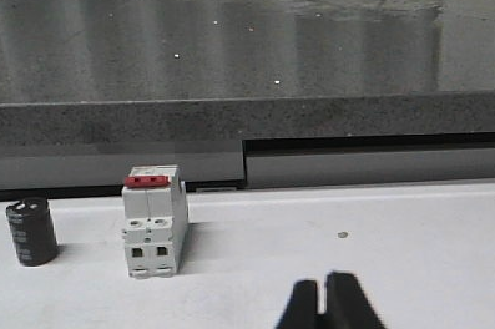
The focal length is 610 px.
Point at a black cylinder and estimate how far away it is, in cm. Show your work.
Pixel: (29, 217)
Endpoints: (24, 198), (41, 263)
Span in the image = √((41 - 24)² + (263 - 198)²) = 67 px
True span ≈ 5.2 cm
Distance from the camera = focal length × true span / span in the image = 610 × 5.2 / 67 = 47.3 cm
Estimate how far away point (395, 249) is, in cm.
49.7
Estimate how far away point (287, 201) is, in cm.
57.6
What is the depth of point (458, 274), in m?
0.463
